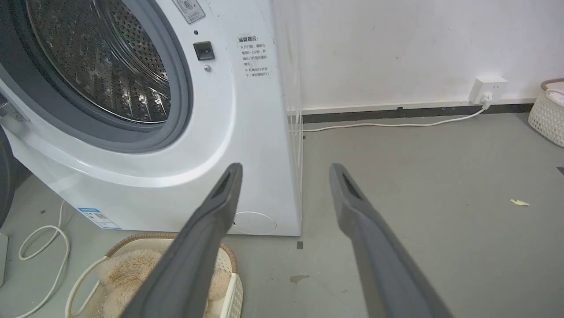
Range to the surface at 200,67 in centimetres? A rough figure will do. 29 cm
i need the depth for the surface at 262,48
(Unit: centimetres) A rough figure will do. 25 cm
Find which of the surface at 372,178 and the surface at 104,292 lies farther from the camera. the surface at 372,178
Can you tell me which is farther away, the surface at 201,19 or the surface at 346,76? the surface at 346,76
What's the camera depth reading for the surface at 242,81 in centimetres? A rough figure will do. 28 cm
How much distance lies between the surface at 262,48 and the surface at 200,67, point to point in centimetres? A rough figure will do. 10 cm
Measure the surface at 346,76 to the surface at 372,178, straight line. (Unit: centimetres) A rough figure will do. 39 cm
